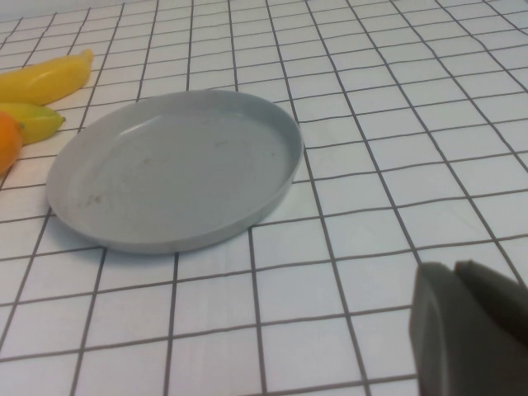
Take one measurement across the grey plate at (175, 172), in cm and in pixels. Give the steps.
True size ≈ 18.7 cm
Opposite edges: (47, 196), (302, 149)
Size in pixels = √((302 - 47)² + (196 - 149)²) = 259 px
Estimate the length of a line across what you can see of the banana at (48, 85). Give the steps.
True size ≈ 3.7 cm
Opposite edges: (42, 63), (53, 101)
Size in pixels = √((53 - 42)² + (101 - 63)²) = 40 px
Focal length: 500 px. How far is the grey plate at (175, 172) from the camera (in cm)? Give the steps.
Depth = focal length × true size / size in pixels = 500 × 18.7 / 259 = 36.1 cm
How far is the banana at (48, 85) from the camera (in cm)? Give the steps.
Depth = focal length × true size / size in pixels = 500 × 3.7 / 40 = 46.2 cm
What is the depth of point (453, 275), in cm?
10.6
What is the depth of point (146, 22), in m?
0.65
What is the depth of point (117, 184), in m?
0.38
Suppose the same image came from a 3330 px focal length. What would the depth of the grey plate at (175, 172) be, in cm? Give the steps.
Depth = focal length × true size / size in pixels = 3330 × 18.7 / 259 = 240.4 cm
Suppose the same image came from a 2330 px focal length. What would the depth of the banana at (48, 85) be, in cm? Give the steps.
Depth = focal length × true size / size in pixels = 2330 × 3.7 / 40 = 215.5 cm
